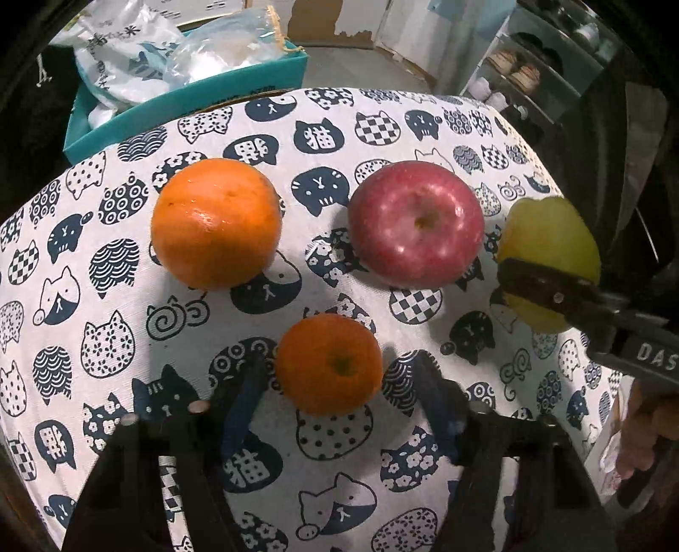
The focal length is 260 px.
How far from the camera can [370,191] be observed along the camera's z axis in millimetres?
121

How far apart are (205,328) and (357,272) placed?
0.306 feet

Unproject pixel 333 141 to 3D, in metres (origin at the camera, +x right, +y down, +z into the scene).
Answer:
(-0.003, -0.108, 0.173)

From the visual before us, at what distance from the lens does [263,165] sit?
0.156 meters

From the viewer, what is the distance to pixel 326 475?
110 mm

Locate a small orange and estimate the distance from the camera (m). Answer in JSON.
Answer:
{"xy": [329, 364], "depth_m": 0.087}

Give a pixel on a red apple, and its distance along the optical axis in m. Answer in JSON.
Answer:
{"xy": [417, 222], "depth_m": 0.115}

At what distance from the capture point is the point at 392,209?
116 mm

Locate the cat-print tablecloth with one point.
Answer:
[105,297]

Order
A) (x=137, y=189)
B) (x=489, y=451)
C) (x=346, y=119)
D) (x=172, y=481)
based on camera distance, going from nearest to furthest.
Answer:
(x=489, y=451)
(x=172, y=481)
(x=137, y=189)
(x=346, y=119)

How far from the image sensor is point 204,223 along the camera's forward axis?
9.0 cm

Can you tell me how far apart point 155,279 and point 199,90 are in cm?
25.4

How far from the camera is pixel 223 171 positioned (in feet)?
0.313

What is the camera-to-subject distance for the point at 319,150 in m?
0.169

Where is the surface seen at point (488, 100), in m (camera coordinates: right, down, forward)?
(0.567, -0.700, 0.669)

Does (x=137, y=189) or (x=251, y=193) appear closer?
(x=251, y=193)

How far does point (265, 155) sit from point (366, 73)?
125.1cm

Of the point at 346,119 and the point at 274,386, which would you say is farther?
the point at 346,119

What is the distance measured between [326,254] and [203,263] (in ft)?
0.255

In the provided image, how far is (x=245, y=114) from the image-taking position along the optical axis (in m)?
0.153
